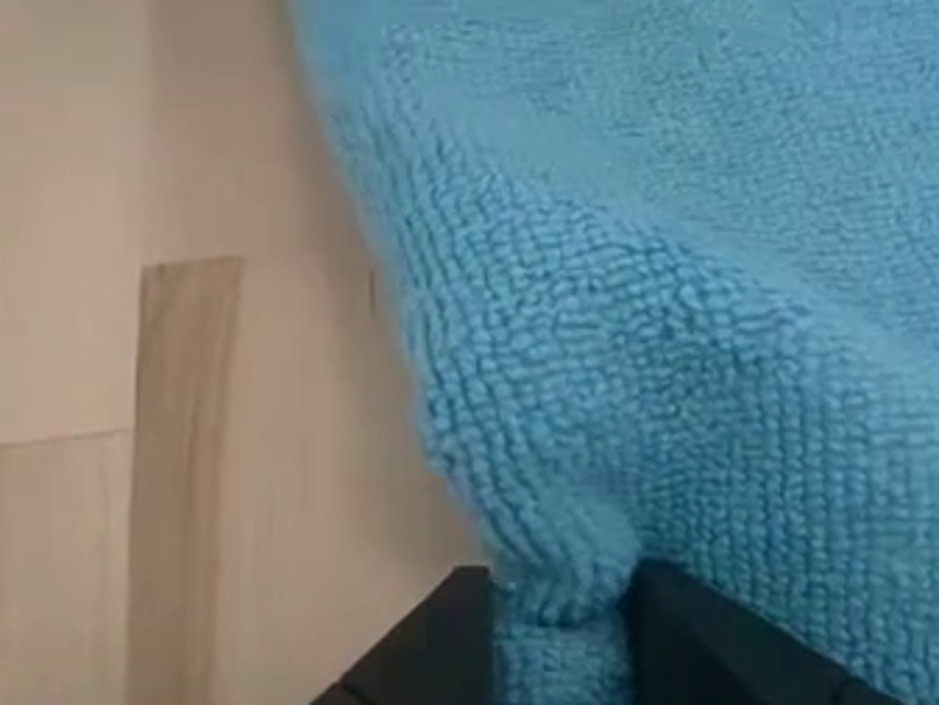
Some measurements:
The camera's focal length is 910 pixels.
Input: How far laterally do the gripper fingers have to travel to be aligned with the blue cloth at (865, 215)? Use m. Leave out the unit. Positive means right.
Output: 0.040
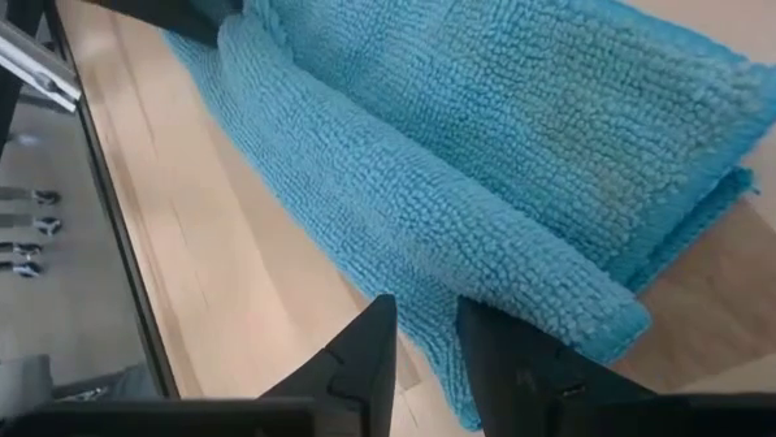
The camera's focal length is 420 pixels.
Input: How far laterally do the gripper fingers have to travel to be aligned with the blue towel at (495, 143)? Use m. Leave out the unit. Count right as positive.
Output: 0.018
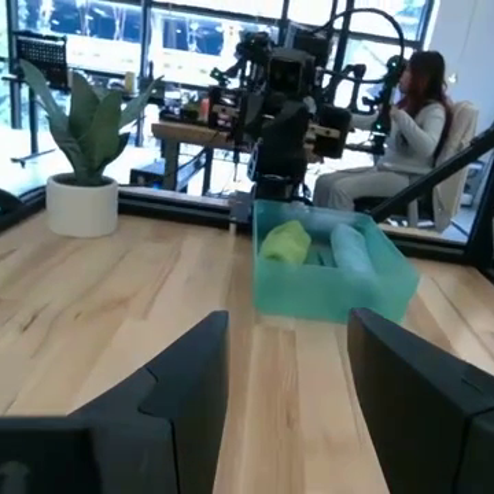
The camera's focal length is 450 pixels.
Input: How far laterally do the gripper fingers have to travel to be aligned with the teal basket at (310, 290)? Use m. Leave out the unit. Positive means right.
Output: 0.059
